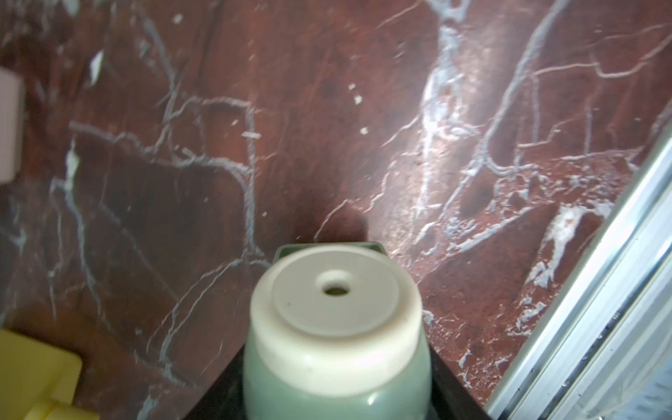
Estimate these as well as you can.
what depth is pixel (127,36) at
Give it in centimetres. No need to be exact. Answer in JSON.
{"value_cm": 11}
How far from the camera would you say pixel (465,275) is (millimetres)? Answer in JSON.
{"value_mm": 153}
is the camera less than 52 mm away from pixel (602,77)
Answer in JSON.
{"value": false}
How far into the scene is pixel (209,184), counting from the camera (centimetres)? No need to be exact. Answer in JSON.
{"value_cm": 13}
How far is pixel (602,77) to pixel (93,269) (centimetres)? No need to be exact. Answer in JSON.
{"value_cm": 31}
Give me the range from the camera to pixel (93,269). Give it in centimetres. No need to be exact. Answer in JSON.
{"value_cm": 14}
